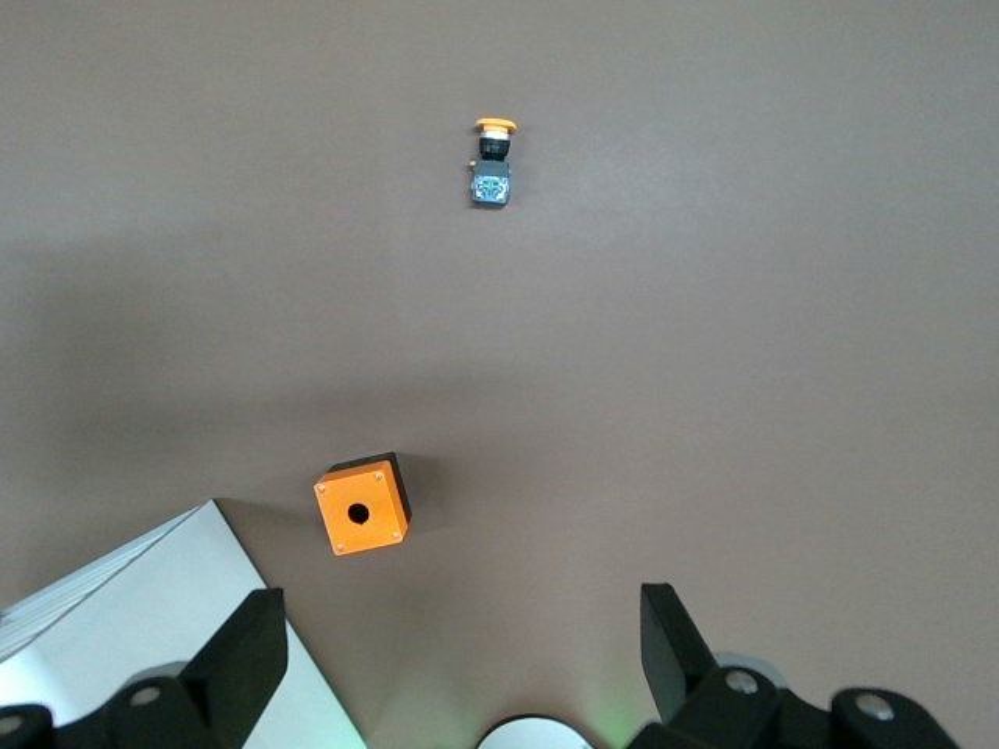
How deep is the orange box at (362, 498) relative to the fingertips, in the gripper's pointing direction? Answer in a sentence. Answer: Looking down the gripper's axis, the fingertips are behind the orange box by 41.9 cm.
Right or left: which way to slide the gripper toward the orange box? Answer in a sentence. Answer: Relative to the end effector, the orange box falls on the left.
